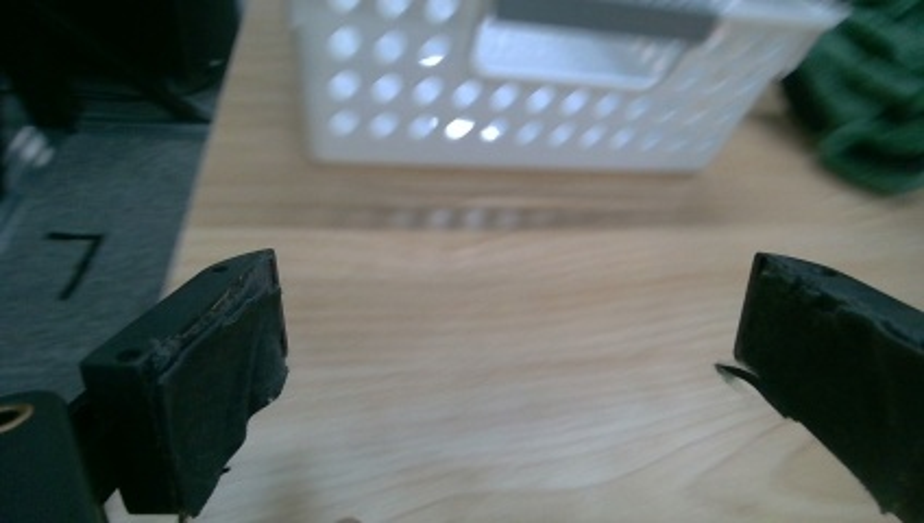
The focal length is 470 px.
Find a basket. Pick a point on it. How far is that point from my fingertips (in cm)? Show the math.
Where the fingertips would meet: at (502, 293), depth ~ 11.4 cm
Basket: at (545, 120), depth ~ 19.7 cm
Forward = object depth - fingertip depth = 19.7 - 11.4 = 8.3 cm
Right of the fingertips ~ 2.5 cm
Down from the fingertips ~ -6.6 cm
Total distance = sqrt(forward**2 + right**2 + down**2) = sqrt(8.3**2 + 2.5**2 + (-6.6)**2) = 10.9 cm
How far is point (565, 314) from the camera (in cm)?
16.9
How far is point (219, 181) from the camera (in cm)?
18.3
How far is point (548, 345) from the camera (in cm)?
15.8
